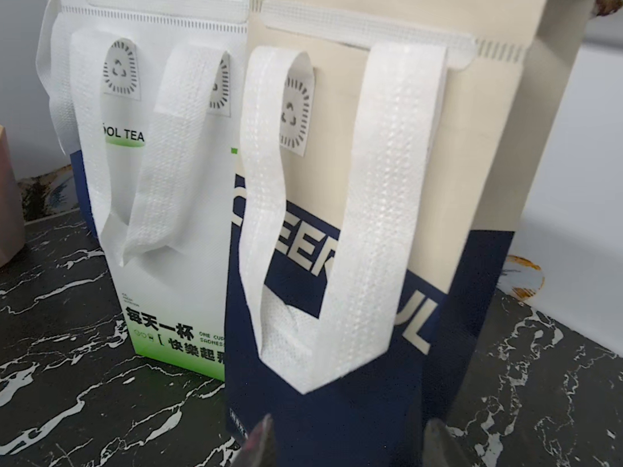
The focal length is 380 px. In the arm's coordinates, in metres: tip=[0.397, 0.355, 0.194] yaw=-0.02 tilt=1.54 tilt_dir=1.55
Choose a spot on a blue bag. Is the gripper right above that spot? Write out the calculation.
Blue bag: at (473, 142)
Spot straight below the gripper: below the picture
Error right in the picture ≈ 0.030 m
Error up in the picture ≈ 0.053 m
Picture right, in the arm's axes = (cos(yaw), sin(yaw)) = (cos(-0.02), sin(-0.02)) = (1.000, -0.020)
Picture up, in the arm's axes = (-sin(yaw), cos(yaw)) = (0.020, 1.000)
Move = error right × picture right + error up × picture up = 0.030 × (1.000, -0.020) + 0.053 × (0.020, 1.000) = (0.031, 0.052) m
New position = tip + move = (0.397, 0.355) + (0.031, 0.052) = (0.428, 0.407) m
Distance to move = √(0.031² + 0.052²) = 0.061 m
Lined up (within 0.02 m)? 0.061 ≥ 0.02, so no
